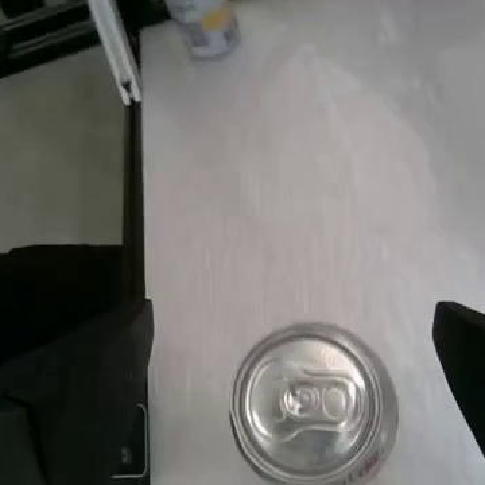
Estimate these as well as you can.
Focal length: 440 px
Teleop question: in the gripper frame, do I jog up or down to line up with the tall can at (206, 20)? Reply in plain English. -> Go up.
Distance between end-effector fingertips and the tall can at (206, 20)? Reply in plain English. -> Roughly 38.1cm.
